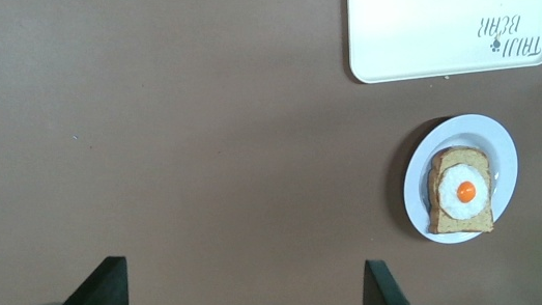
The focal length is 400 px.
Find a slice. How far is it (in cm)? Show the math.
Location: (458, 156)
Opposite edges: (459, 146), (461, 231)
Size in the image = √((461 − 459)² + (231 − 146)²) = 85 px
Real size ≈ 14.1 cm
Distance from the camera = focal length × real size / size in the image = 400 × 14.1 / 85 = 66.4 cm
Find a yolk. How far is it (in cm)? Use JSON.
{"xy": [465, 190], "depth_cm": 64.1}
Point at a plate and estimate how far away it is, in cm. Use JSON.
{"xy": [477, 131], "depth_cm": 64.4}
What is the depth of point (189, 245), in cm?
59.0
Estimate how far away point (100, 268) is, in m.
0.14
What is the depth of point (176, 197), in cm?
57.2
